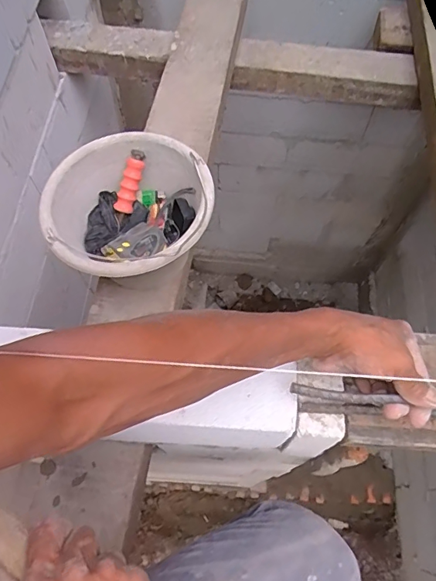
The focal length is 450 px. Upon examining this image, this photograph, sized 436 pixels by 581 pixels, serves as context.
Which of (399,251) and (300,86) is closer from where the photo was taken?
(300,86)

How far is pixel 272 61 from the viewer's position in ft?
3.799

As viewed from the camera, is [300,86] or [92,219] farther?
[300,86]

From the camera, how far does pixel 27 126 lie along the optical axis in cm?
106.3

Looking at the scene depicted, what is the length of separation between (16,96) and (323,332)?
0.957 metres

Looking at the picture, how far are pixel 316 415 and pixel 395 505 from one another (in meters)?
2.046

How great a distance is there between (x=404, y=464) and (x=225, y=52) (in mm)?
1957

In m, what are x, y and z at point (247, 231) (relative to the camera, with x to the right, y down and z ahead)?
(0.163, -0.334, 2.538)

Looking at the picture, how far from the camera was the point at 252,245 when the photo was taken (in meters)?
2.647

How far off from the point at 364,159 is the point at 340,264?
2.848 feet

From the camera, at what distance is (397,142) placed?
6.128 ft

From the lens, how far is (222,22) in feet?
3.506

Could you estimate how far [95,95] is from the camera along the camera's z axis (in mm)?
1465

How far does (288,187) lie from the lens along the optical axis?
2207 millimetres

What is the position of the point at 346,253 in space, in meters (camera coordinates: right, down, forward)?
(0.744, -0.213, 2.624)

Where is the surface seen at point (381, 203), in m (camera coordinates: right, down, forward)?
(0.806, -0.430, 2.230)

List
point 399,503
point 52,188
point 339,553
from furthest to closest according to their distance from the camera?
point 399,503 > point 52,188 > point 339,553

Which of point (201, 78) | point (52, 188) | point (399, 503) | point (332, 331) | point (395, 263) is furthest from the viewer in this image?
point (395, 263)

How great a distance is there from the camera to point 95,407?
294mm

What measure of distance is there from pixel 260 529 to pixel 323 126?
1.696 m

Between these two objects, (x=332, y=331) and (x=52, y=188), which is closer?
(x=332, y=331)

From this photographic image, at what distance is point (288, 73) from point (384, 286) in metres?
1.650

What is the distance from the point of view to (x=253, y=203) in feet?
7.659
